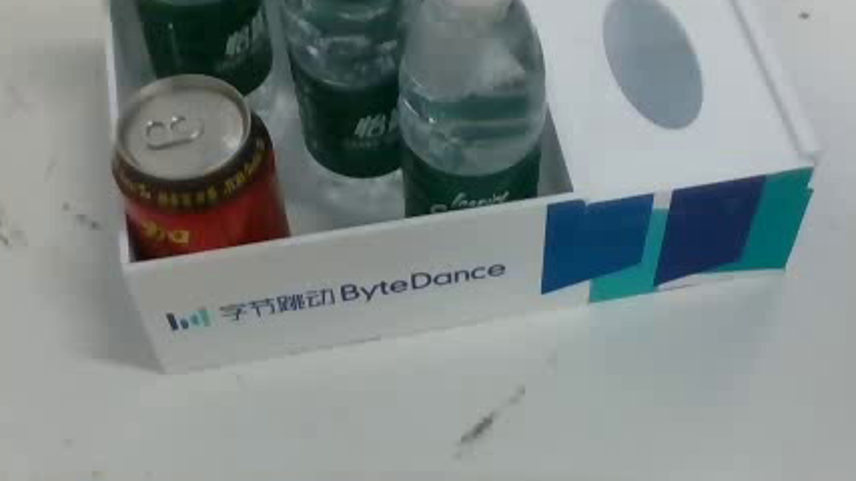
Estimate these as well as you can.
Edge to edge, the can at [195, 167] spans 6.3 centimeters.
From the lens, the can at [195, 167] is about 47.0 centimeters away.
Looking through the camera, the white box at [672, 205] is about 52.0 centimeters away.
